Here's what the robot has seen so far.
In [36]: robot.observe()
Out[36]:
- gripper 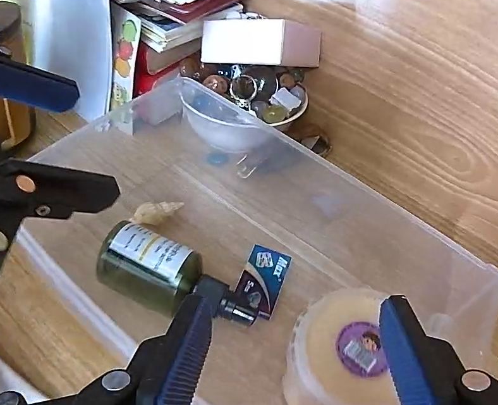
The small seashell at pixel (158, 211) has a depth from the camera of 26.5 cm.
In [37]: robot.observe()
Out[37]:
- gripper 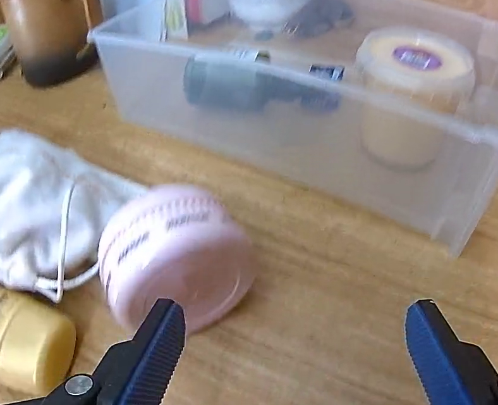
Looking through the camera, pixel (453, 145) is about 14.3 cm away.
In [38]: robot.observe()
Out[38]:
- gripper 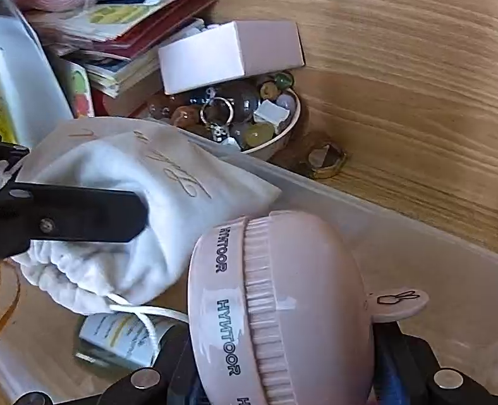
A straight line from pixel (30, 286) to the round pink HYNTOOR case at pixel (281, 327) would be 23.9 cm long.
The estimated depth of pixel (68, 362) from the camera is 20.5 cm.
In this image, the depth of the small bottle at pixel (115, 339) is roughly 16.7 cm.
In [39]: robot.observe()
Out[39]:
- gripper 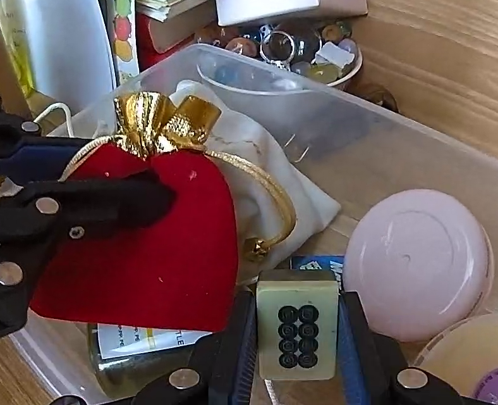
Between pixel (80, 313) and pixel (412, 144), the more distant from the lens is pixel (412, 144).
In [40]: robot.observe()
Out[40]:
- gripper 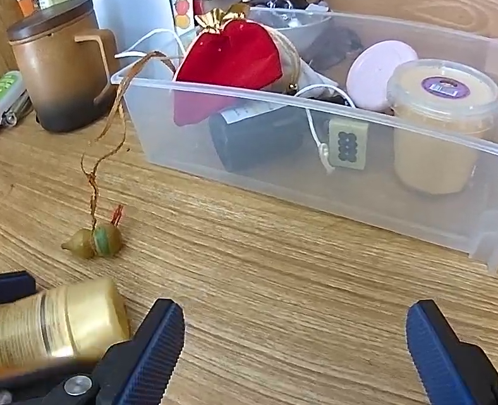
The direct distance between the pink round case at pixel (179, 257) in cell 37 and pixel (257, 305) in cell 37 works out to 6.1 cm.
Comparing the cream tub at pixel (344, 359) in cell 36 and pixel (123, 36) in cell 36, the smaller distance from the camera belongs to the cream tub at pixel (344, 359) in cell 36.
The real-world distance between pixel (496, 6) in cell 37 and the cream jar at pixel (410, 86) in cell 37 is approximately 24.3 cm.
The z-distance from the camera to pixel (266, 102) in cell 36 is 30.0 cm.
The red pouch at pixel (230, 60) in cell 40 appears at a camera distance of 25.5 cm.
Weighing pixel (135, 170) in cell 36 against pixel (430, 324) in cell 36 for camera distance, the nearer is pixel (430, 324) in cell 36.
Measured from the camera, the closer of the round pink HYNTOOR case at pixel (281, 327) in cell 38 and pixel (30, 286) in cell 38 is the round pink HYNTOOR case at pixel (281, 327) in cell 38.
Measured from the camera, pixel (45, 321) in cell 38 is 22.6 cm away.
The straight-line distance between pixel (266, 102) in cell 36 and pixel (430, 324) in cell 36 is 20.6 cm.
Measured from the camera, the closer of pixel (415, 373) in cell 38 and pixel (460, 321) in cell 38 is pixel (415, 373) in cell 38.
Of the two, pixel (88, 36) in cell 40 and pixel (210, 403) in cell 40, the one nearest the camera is pixel (210, 403) in cell 40.
